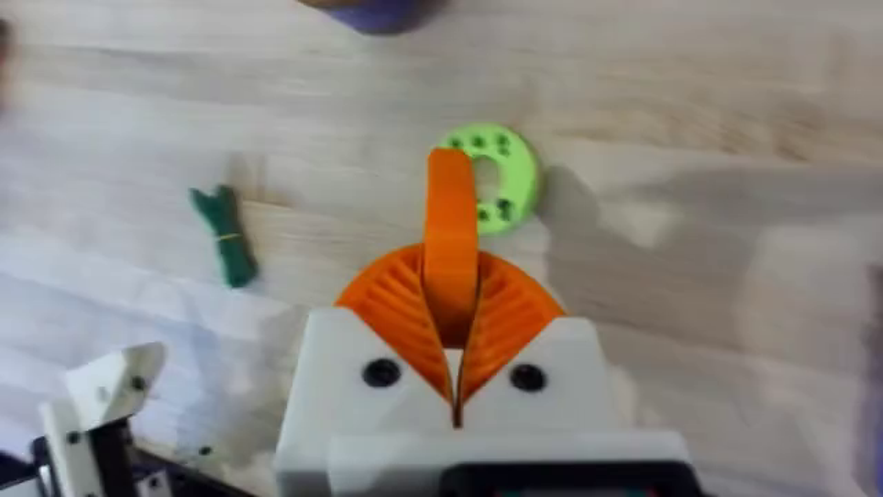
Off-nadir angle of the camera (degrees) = 19
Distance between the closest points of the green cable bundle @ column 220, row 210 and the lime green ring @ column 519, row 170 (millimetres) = 217
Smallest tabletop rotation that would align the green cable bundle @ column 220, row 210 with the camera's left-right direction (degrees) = 64
